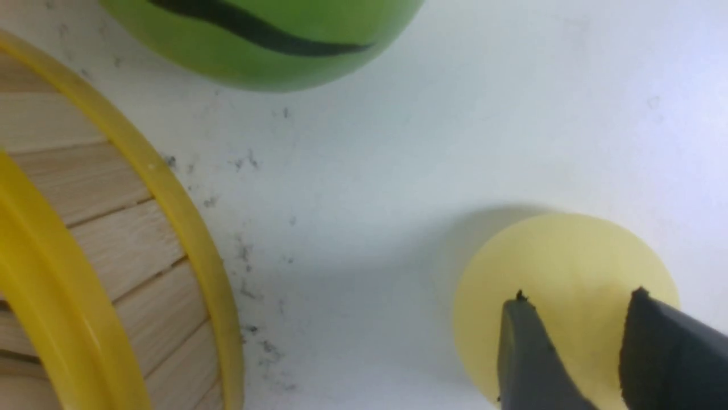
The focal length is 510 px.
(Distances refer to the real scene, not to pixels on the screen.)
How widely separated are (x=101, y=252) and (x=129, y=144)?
4.8 centimetres

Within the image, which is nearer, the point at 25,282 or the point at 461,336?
the point at 25,282

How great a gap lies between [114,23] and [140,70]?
0.053 feet

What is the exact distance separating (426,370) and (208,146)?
4.09 inches

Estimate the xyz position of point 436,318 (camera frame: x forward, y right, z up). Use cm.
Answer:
(17.1, 2.0, -3.4)

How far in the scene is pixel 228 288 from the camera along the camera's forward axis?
168 millimetres

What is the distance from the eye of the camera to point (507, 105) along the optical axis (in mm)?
155

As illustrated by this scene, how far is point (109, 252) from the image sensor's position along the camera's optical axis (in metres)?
0.117

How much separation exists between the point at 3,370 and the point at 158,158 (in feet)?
0.242

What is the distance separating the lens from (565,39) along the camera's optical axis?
15.0 cm

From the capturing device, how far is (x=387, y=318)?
17.3 cm

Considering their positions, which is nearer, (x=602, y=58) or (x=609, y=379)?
(x=609, y=379)

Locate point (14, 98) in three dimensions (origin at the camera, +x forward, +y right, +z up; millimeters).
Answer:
(124, -87, 28)

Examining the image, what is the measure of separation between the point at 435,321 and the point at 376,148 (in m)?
0.060

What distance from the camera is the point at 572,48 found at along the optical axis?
0.150 m

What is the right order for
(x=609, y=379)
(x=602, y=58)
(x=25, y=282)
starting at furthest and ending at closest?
(x=602, y=58)
(x=609, y=379)
(x=25, y=282)

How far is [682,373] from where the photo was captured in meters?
0.087

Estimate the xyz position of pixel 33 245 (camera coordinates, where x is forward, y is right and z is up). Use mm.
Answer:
(97, -64, -6)

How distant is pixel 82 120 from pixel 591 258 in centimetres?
13.6

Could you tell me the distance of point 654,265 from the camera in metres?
0.122

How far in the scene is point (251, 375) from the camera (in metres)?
0.183

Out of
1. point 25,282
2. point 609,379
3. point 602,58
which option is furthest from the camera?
point 602,58
